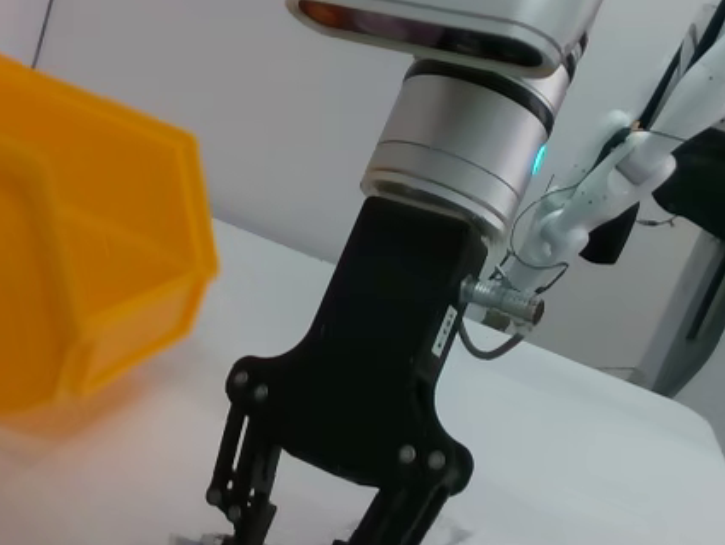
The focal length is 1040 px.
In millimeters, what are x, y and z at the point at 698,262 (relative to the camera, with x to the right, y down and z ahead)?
(642, -21, 2041)

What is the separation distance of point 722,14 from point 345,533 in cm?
177.9

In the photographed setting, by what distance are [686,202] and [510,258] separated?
34.1 centimetres

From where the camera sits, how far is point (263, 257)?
2.556ft

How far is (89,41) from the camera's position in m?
0.855

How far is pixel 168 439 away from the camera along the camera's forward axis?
0.471 meters

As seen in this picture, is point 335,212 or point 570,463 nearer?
point 570,463

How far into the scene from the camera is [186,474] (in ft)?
1.475

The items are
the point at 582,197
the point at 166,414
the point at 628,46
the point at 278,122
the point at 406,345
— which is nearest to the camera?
the point at 406,345

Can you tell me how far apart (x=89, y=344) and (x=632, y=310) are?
222.6 centimetres

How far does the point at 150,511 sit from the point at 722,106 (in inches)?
64.19

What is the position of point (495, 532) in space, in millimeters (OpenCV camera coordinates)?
(62, 122, 501)

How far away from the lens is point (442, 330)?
33.7 centimetres

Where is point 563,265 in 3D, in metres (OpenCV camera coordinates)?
(0.382, -0.014, 2.005)

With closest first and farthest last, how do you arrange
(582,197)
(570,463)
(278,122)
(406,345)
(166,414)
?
1. (406,345)
2. (166,414)
3. (570,463)
4. (278,122)
5. (582,197)

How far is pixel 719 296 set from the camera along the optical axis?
1.987 metres

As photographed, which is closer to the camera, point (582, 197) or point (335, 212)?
point (335, 212)

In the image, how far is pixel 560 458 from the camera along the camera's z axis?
2.008 ft

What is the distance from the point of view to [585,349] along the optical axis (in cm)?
253.7

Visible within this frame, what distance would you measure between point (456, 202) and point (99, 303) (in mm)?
245

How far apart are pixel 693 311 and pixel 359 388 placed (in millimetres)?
1806

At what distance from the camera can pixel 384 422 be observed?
330 millimetres

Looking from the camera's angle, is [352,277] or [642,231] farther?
[642,231]
